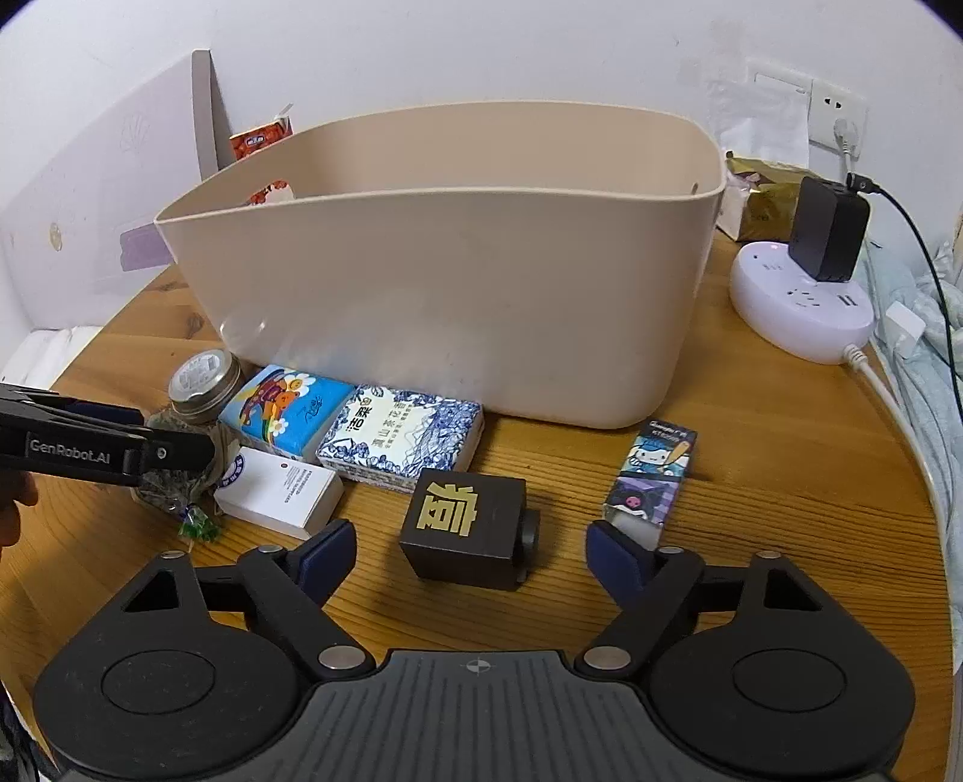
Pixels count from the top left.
How wide does the hand have to open to take the black box at column 469, row 527 (inches)? Roughly is fine.
Answer:
The black box at column 469, row 527: about 2 inches.
Camera-wise, the white power strip or the black box at column 469, row 527, which is closer?
Answer:
the black box
At what distance from the camera does the black charger appear (inches)? Roughly is fine.
Answer:
Close to 8 inches.
